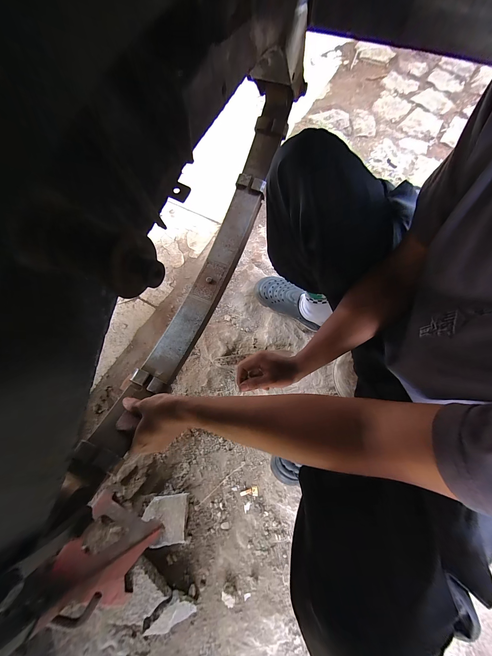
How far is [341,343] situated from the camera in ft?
1.419

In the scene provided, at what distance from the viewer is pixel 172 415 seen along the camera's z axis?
1.124 feet

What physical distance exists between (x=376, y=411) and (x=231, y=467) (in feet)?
1.707

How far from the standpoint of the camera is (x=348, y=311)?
0.420 metres

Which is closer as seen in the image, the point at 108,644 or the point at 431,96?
the point at 108,644

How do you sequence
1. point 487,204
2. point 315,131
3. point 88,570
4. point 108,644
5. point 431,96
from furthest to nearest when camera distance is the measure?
1. point 431,96
2. point 108,644
3. point 88,570
4. point 315,131
5. point 487,204

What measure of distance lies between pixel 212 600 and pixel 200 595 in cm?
3.1

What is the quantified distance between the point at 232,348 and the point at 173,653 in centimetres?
70.7

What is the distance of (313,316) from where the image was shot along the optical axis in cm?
67.4

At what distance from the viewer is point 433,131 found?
0.986 m

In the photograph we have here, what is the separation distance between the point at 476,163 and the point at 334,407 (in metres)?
0.273

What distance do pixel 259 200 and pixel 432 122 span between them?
41.51 inches

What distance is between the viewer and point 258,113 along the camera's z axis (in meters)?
1.155

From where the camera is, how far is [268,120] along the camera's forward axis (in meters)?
0.532

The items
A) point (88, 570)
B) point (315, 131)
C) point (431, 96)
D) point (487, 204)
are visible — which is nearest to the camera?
point (487, 204)

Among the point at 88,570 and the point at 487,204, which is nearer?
the point at 487,204

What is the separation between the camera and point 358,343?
431 millimetres

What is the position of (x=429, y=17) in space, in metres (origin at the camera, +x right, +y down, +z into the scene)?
(0.322, -0.546, 0.414)

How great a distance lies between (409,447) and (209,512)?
1.939 feet

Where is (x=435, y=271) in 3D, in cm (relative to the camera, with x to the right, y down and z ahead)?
(22.4, -6.6, 27.8)

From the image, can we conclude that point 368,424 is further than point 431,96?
No

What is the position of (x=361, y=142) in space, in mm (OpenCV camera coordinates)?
(492, -792, 1005)

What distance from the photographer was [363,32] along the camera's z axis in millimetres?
416
